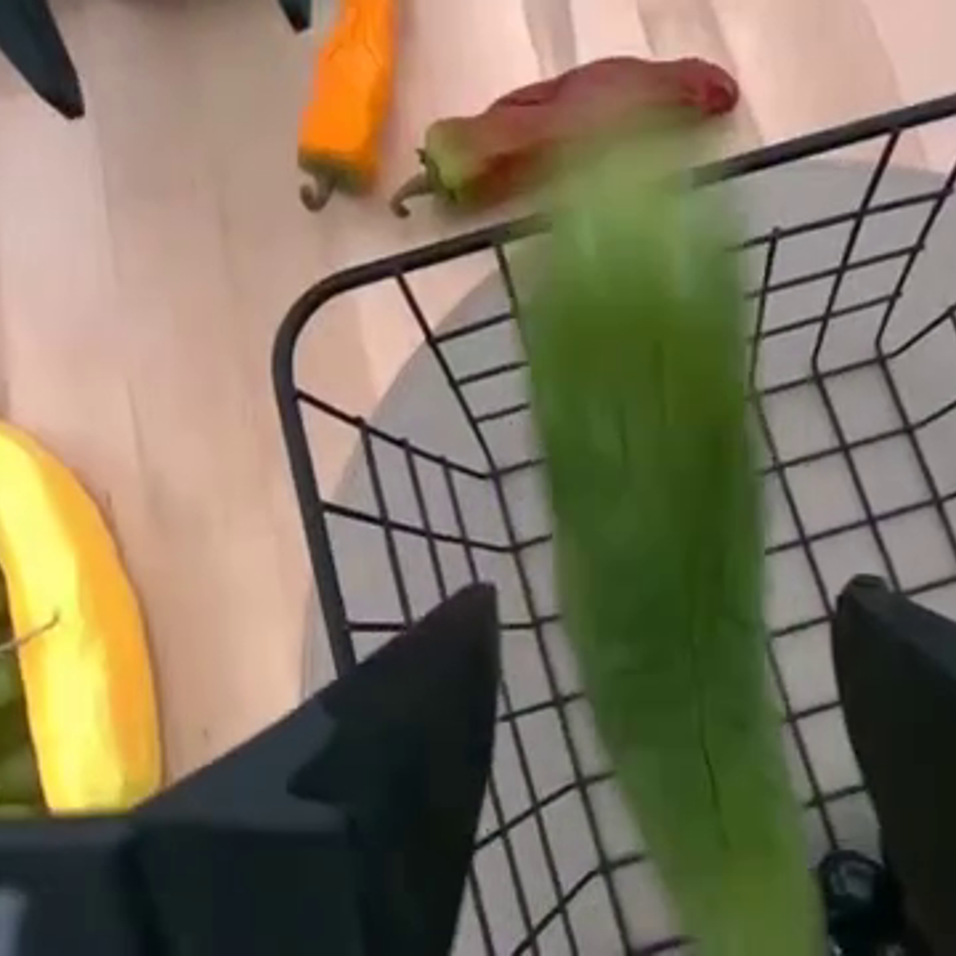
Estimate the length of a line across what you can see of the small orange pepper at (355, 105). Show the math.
Actual span ≈ 2.9 cm
Edge pixels: (310, 95), (388, 113)
Span in pixels = √((388 − 310)² + (113 − 95)²) = 80 px
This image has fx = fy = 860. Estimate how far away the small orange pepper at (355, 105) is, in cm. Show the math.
Distance = focal length × actual span / span in pixels = 860 × 2.9 / 80 = 31.2 cm
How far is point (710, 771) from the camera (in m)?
0.14
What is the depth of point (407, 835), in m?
0.07
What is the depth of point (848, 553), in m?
0.31
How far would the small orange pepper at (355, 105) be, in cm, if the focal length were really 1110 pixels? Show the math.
Distance = focal length × actual span / span in pixels = 1110 × 2.9 / 80 = 40.2 cm
